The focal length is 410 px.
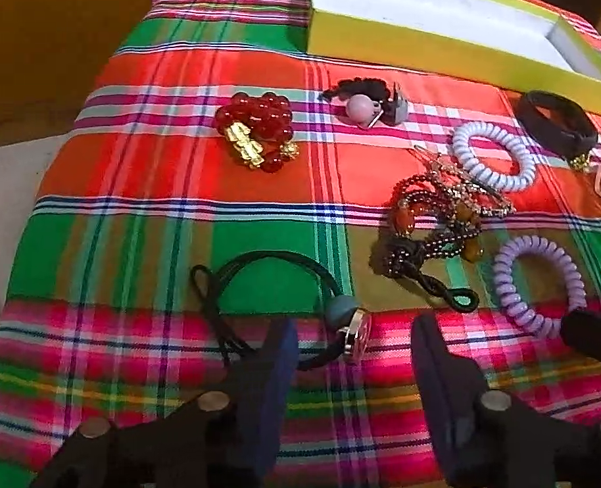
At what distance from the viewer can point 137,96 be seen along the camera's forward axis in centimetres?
21.1

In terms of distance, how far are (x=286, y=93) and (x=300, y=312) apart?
0.13 meters

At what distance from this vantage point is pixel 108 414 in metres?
0.12

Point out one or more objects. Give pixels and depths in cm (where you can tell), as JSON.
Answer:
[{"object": "empty yellow-green box", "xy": [467, 48], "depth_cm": 23.9}, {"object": "red bead bracelet", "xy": [256, 131]}, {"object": "dark bead necklace", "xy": [434, 226]}, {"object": "pink-ball hair tie", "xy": [361, 104]}, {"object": "white coil tie", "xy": [493, 157]}, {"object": "black band", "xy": [555, 124]}]

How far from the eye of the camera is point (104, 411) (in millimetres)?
121

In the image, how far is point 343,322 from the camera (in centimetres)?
13.7

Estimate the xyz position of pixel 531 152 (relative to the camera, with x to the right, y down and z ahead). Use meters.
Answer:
(0.146, -0.058, 0.223)

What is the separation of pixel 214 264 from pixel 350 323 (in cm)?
6.0

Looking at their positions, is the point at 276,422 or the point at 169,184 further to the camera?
the point at 169,184

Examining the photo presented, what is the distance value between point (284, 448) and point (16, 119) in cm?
101.4

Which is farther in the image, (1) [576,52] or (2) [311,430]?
(1) [576,52]

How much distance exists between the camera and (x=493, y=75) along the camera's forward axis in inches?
10.06

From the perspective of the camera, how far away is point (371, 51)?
0.25 metres

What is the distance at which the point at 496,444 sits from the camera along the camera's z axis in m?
0.07

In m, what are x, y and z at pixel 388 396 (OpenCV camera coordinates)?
(0.030, 0.055, 0.135)

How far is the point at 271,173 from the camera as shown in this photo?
18.9 cm

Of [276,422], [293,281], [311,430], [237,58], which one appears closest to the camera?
[276,422]

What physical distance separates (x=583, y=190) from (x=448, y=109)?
0.10 m
